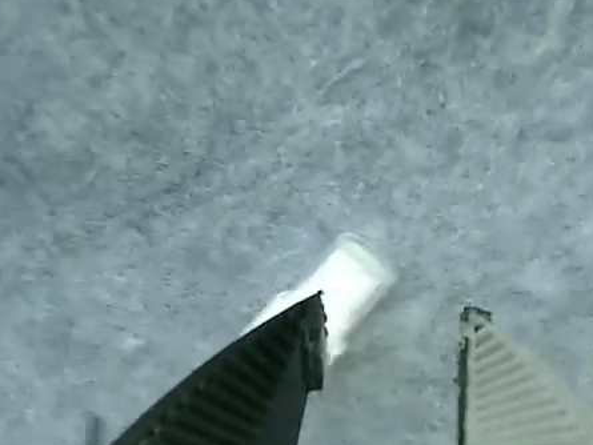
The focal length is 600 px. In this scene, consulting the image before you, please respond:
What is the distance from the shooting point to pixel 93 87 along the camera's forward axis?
14.9cm

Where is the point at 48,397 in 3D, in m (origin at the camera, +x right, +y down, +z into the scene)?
(-0.077, 0.055, 0.194)

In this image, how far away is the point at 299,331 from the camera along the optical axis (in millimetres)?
122

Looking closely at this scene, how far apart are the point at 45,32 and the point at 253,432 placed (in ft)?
0.343

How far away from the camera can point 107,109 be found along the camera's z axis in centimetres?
15.1

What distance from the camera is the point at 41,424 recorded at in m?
0.200

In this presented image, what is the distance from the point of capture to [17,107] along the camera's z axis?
0.153 m

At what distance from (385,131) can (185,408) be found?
8.0cm

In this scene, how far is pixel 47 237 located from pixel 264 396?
93mm

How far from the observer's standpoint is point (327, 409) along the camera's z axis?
0.600 feet

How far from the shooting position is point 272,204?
0.156 m

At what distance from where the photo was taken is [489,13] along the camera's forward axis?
0.423ft

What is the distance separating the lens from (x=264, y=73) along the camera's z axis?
0.141 m

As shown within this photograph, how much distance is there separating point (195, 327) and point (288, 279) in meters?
0.032

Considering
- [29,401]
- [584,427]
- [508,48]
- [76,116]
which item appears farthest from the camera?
[29,401]

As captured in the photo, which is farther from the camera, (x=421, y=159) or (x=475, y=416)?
(x=421, y=159)

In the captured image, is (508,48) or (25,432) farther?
(25,432)

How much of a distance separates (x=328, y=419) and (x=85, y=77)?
0.118 meters

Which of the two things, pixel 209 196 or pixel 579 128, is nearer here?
pixel 579 128

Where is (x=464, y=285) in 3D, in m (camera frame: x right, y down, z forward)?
(0.045, 0.017, 0.158)

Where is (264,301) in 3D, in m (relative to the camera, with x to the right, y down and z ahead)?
(-0.009, 0.022, 0.169)

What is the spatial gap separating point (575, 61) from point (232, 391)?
10.1cm

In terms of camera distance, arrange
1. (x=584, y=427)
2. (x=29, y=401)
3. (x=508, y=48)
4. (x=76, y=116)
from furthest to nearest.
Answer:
(x=29, y=401) > (x=76, y=116) > (x=508, y=48) > (x=584, y=427)
